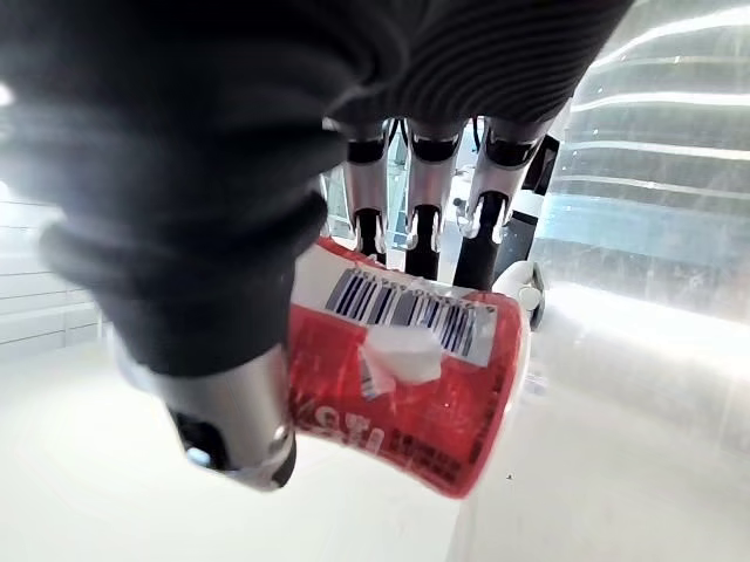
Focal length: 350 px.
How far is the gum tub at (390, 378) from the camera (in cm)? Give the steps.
True size ~ 4.9 cm
Edges: (367, 453), (422, 280)
Apparent size = sqrt((422 - 367)**2 + (453 - 280)**2) = 182 px
Depth = focal length * true size / apparent size = 350 * 4.9 / 182 = 9.4 cm
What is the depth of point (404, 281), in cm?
10.5
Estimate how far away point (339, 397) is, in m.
0.089
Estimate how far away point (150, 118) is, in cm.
4.2
